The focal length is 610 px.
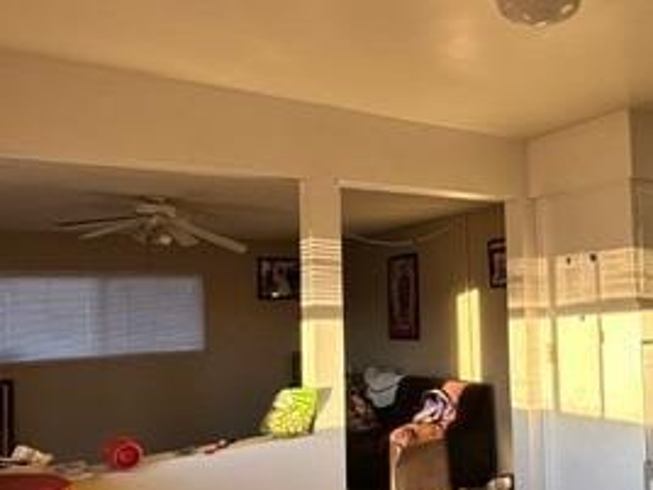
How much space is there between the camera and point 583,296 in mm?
2730

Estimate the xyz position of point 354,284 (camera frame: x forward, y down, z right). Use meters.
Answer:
(6.96, 0.44, 0.39)

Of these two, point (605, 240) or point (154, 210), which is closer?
point (605, 240)

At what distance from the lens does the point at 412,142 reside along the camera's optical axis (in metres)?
2.77

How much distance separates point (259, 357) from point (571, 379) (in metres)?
4.22

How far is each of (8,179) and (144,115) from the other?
1.86 meters

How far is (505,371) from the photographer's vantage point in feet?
15.8

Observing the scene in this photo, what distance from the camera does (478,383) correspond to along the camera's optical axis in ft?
16.4

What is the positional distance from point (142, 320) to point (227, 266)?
2.91 ft

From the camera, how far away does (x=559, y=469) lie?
2.84 metres

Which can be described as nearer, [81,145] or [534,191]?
[81,145]

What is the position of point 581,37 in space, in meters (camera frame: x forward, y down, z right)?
(1.84, -0.66, 0.81)

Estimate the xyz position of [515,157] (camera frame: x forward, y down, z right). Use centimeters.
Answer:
(301, -45, 97)

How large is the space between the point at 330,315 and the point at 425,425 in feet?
8.72

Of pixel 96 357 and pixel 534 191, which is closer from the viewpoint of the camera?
pixel 534 191

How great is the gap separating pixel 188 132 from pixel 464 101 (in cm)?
103

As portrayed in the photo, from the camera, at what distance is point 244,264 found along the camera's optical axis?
6.66 meters

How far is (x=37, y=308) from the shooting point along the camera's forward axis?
5939 millimetres

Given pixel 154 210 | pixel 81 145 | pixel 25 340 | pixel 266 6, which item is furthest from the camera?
pixel 25 340

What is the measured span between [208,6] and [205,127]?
0.65m

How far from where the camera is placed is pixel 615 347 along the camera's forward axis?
2552mm

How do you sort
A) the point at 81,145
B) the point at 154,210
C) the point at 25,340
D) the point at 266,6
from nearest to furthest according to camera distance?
the point at 266,6 < the point at 81,145 < the point at 154,210 < the point at 25,340

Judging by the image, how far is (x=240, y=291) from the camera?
6.60 meters
